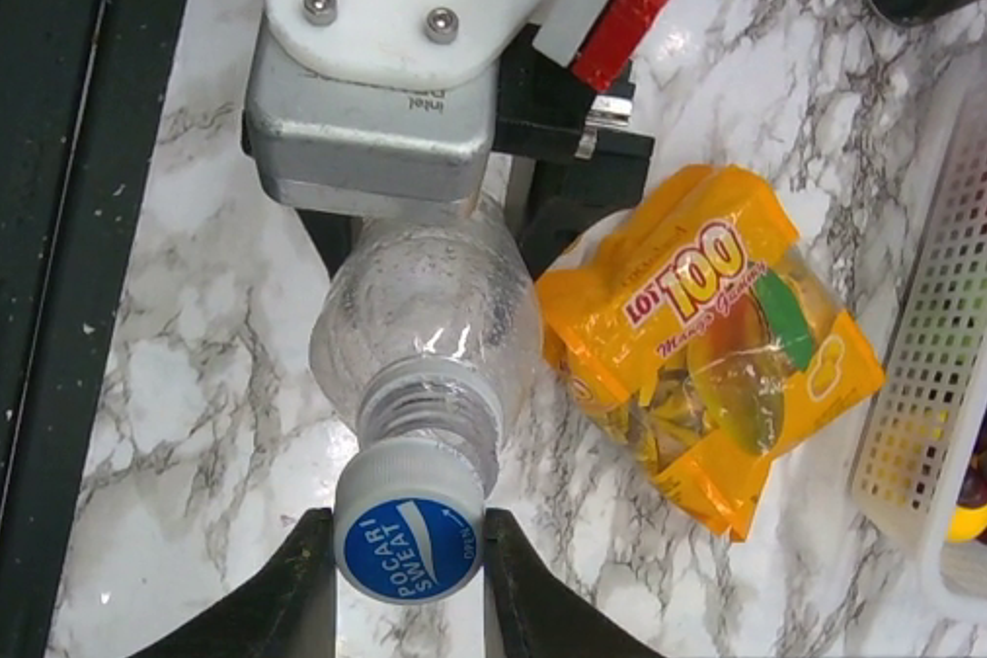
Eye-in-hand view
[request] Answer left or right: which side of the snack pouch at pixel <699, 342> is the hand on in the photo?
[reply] left
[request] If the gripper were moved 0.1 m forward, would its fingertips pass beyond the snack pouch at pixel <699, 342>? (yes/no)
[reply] no
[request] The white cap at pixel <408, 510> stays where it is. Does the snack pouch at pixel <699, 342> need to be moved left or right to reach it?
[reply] left
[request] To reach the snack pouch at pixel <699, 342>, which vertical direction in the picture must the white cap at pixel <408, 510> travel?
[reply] up
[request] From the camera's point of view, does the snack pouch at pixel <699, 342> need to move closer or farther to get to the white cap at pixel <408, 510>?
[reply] closer
